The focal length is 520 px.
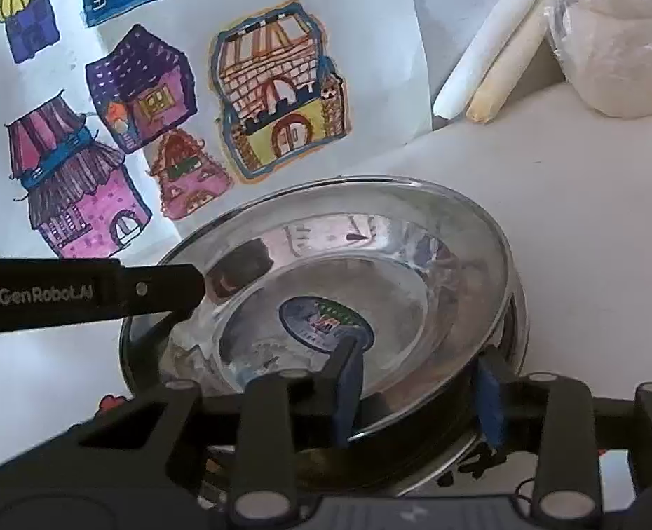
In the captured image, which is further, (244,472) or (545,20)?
(545,20)

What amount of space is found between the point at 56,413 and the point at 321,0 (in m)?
0.29

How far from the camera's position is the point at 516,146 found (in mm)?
314

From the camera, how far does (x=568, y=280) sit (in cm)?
22.7

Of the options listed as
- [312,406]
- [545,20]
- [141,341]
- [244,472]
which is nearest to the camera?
[244,472]

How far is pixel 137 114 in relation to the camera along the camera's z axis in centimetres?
29.0

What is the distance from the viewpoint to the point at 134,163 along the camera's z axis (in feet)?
1.01

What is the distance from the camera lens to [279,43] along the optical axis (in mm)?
295

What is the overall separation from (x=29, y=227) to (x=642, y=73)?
0.42m

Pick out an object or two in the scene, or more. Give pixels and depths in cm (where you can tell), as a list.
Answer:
- deeper dish (520, 301)
- table (619, 191): 25.8 cm

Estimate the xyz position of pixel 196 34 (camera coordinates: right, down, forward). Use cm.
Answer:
(-8.0, -13.2, 27.6)

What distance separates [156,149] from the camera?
307mm

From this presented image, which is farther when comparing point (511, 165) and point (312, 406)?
point (511, 165)

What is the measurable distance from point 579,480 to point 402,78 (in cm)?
31.2

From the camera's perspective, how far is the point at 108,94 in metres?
0.28

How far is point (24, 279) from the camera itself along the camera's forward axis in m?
0.12

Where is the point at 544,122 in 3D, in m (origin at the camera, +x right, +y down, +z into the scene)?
(0.148, -0.098, 0.324)

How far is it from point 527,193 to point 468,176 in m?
0.04
